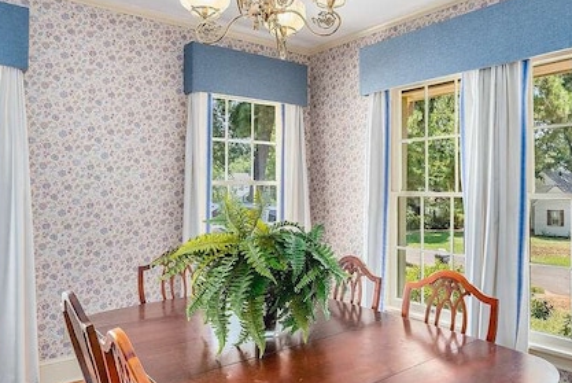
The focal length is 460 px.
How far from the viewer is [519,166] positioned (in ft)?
9.20

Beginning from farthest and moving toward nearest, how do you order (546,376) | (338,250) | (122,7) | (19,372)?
(338,250) → (122,7) → (19,372) → (546,376)

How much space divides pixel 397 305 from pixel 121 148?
8.37 feet

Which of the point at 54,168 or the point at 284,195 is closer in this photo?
the point at 54,168

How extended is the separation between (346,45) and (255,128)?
1.13 metres

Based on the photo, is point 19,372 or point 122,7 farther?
point 122,7

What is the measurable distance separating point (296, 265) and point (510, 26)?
2225 millimetres

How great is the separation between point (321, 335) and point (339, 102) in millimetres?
2772

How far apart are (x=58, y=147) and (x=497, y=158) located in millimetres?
3004

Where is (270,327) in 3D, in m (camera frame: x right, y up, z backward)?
(-0.06, -0.55, -1.85)

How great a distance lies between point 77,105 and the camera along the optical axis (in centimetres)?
341

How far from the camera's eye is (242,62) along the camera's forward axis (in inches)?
159

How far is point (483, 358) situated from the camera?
162 cm

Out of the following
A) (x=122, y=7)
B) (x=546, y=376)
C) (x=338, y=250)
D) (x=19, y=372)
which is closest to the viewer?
(x=546, y=376)

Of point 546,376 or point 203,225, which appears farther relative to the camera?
point 203,225

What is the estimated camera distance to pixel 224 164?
4.10 metres

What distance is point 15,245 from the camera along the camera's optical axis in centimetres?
303

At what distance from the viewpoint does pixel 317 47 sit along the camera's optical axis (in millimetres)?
4474

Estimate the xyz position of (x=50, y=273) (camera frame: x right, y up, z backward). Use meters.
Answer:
(-1.64, -0.58, -3.30)

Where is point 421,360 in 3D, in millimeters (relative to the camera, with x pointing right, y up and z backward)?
(495, -614, -1627)

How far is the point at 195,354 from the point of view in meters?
1.73

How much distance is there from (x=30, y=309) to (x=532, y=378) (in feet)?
9.75

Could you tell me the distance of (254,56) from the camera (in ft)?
13.5
